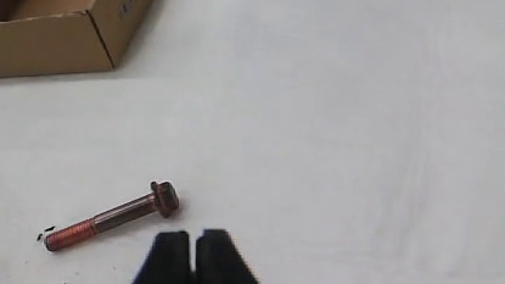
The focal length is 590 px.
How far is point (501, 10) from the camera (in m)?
0.37
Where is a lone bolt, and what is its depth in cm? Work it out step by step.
Location: (112, 216)
Edge pixels: (45, 235), (175, 194)
Size in the image = √((175 - 45)² + (235 - 194)²) = 136 px
True size ≈ 7.8 cm
Distance from the camera = focal length × true size / size in the image = 590 × 7.8 / 136 = 33.8 cm
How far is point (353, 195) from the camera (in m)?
0.30
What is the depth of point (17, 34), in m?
0.43
